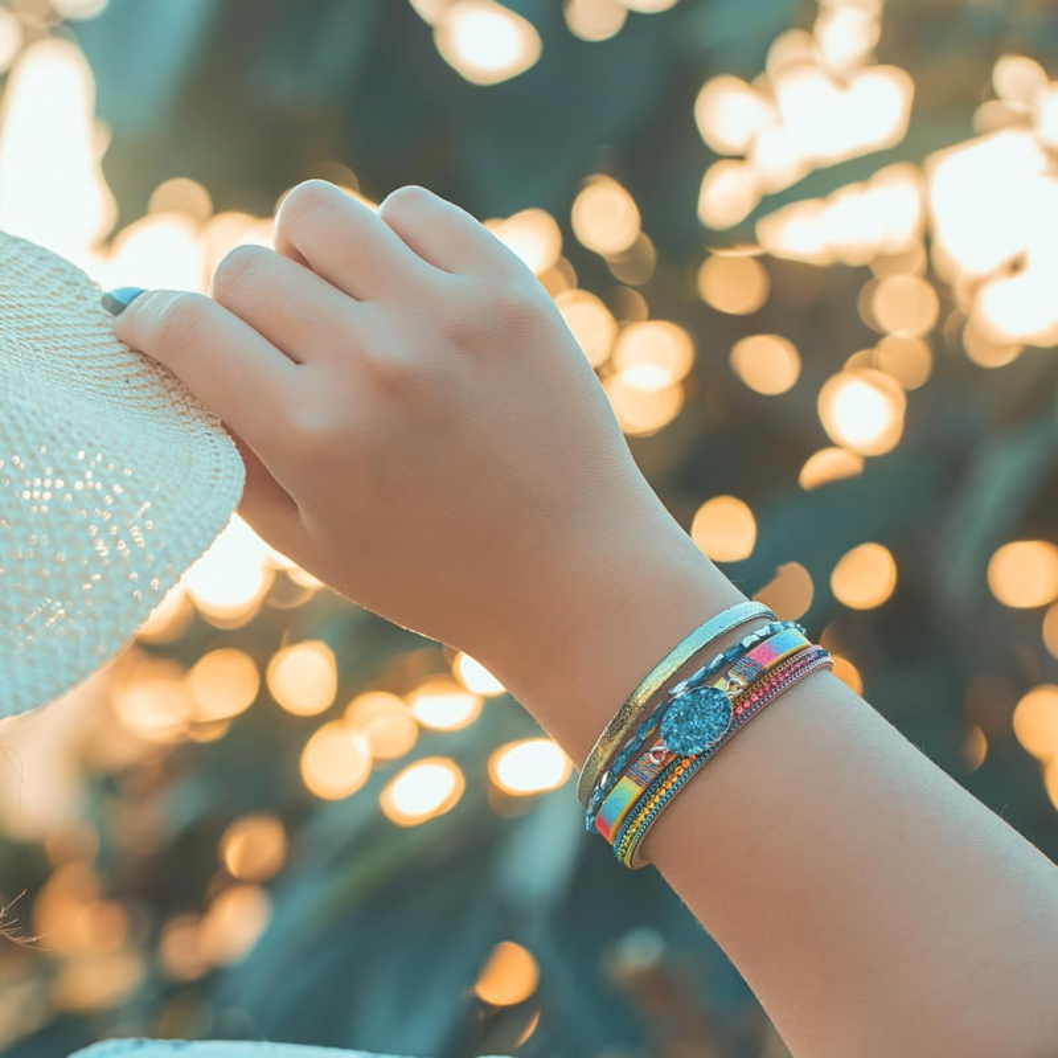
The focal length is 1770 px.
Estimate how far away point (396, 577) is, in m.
0.417
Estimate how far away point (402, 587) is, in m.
0.418
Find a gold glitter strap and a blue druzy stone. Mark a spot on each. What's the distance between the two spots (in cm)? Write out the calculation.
Gold glitter strap: at (656, 684), depth ≈ 39.8 cm
Blue druzy stone: at (696, 721), depth ≈ 39.0 cm
Gap in the image plane ≈ 1.1 cm
Depth gap = 39.8 - 39.0 = 0.8 cm
Straight-line distance = √(gap in the image plane² + depth gap²) = √(1.1² + 0.8²) = 1.4 cm
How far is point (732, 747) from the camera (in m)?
0.389
